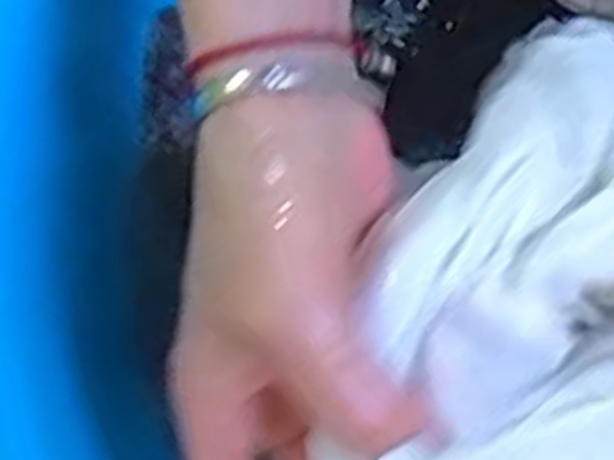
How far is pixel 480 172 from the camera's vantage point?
1.025ft

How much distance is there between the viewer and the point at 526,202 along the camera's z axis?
304mm

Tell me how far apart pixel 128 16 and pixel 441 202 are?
0.167 metres

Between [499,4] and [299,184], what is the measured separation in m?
0.197

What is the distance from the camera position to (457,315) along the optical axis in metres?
0.297

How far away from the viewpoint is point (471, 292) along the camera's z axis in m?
0.299

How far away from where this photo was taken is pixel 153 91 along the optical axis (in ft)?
1.456

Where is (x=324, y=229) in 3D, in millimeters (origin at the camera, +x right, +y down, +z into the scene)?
(4, 0, 287)

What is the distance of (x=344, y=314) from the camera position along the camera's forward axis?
0.932 feet

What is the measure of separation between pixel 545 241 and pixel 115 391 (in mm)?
164

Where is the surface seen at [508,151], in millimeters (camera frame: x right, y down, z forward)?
(55, -22, 312)

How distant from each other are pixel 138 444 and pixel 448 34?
0.641 ft

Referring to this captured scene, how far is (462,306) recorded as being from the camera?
0.298 metres

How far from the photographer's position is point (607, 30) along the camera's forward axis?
0.361 m

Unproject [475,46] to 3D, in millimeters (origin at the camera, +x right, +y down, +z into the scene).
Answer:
(66, -72, 449)

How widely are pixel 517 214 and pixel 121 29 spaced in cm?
18.4

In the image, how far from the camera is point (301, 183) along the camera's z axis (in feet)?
0.939
